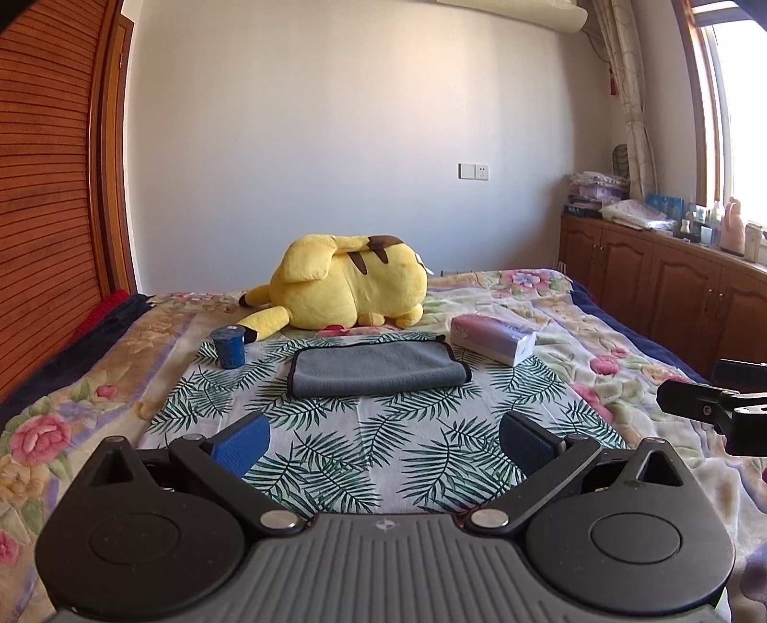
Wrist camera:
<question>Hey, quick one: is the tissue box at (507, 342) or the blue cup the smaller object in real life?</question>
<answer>The blue cup.</answer>
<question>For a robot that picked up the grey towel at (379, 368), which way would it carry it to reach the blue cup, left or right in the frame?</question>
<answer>Left.</answer>
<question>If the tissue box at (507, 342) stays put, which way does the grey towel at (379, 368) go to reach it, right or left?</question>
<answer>Right.</answer>
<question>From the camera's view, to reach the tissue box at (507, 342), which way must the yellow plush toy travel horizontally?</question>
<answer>Right.</answer>
